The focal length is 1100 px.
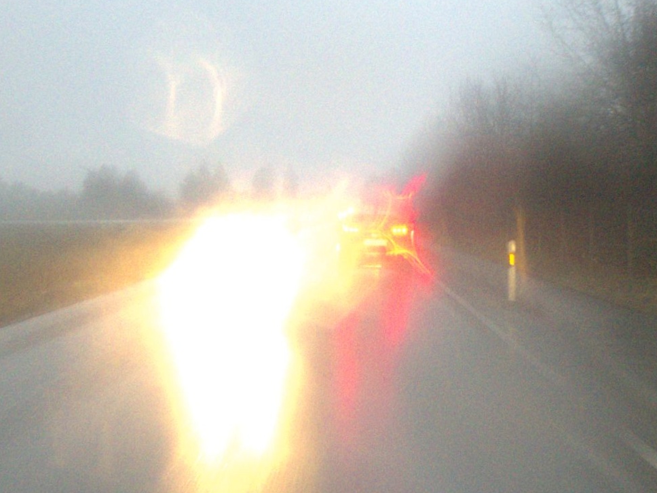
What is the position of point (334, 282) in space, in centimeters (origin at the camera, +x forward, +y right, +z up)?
(2455, 13, -76)

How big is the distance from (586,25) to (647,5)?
6711 millimetres

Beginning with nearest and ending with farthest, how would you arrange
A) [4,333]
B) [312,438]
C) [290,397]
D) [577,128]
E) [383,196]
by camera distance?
[312,438] → [290,397] → [4,333] → [383,196] → [577,128]

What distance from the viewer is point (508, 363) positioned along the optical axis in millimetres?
20142

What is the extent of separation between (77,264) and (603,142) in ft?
47.5

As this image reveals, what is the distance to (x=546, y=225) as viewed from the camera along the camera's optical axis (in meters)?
20.0

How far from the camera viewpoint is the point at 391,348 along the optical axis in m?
24.4

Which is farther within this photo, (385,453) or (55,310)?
(55,310)

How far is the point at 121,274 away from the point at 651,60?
13.7 metres

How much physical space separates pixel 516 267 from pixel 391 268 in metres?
5.04

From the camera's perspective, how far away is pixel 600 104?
30989mm

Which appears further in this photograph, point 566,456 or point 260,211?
point 260,211

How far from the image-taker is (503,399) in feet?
29.8

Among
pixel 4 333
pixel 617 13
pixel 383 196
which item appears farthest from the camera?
pixel 617 13

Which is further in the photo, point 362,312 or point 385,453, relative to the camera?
point 362,312

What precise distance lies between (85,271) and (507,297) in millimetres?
12110

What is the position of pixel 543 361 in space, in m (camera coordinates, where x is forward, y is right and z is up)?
(11.62, 2.30, -1.17)

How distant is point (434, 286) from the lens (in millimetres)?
24451

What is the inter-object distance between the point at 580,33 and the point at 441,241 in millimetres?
16187

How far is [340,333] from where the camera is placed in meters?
24.5

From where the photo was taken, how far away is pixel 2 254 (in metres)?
16.8

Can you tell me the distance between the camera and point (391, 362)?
2435 cm

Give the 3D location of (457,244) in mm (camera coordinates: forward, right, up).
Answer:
(24103, 2845, 28)
